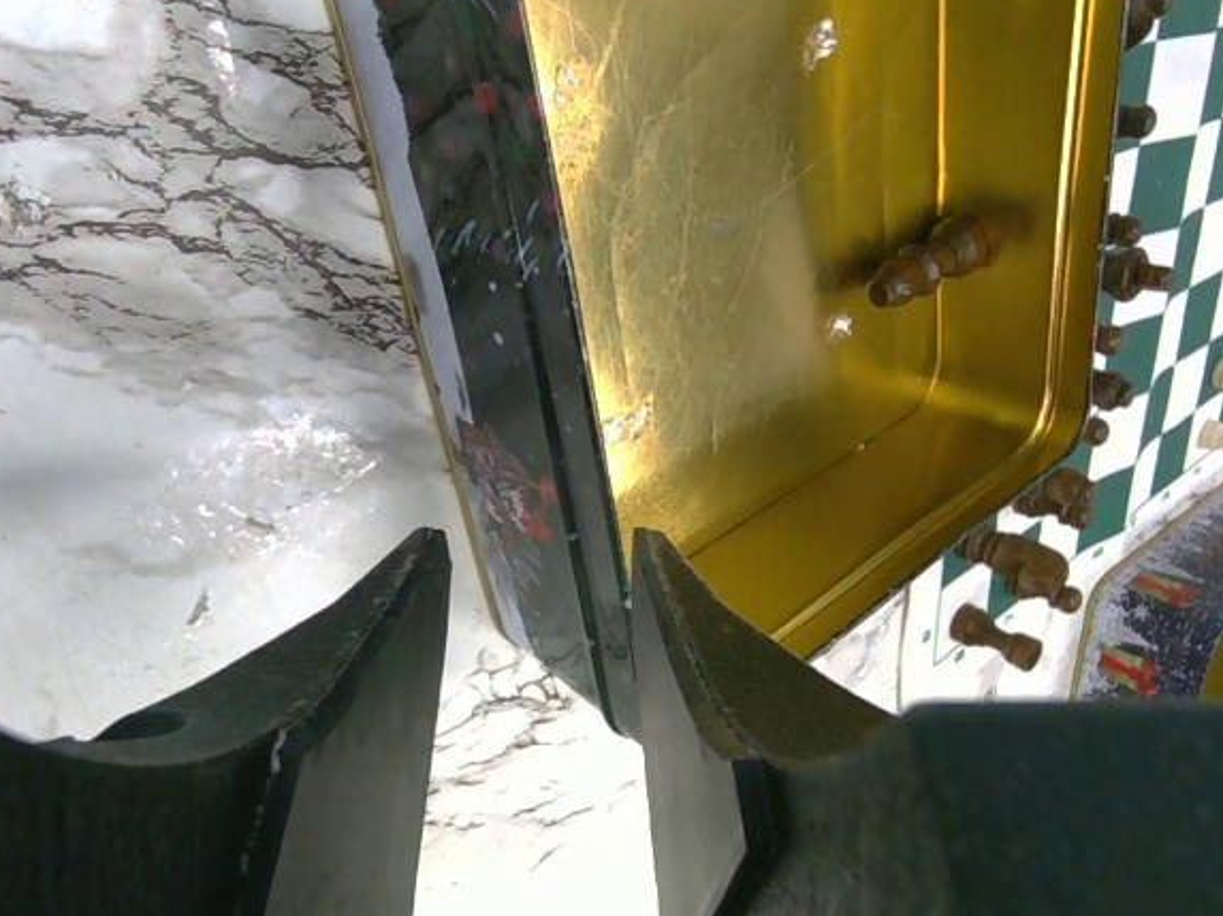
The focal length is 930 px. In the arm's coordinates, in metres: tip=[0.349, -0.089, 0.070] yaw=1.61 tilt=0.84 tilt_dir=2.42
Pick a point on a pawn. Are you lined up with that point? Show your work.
Pawn: at (972, 624)
Going straight down, the gripper lands at: (383, 460)
Error right in the picture ≈ 0.247 m
Error up in the picture ≈ -0.121 m
Picture right, in the arm's axes = (cos(yaw), sin(yaw)) = (cos(1.61), sin(1.61)) = (-0.039, 0.999)
Picture up, in the arm's axes = (-sin(yaw), cos(yaw)) = (-0.999, -0.039)
Move = error right × picture right + error up × picture up = 0.247 × (-0.039, 0.999) + (-0.121) × (-0.999, -0.039) = (0.111, 0.251) m
Target = tip + move = (0.349, -0.089) + (0.111, 0.251) = (0.460, 0.162) m
Distance to move = √(0.111² + 0.251²) = 0.274 m
Lined up (within 0.02 m)? 0.274 ≥ 0.02, so no
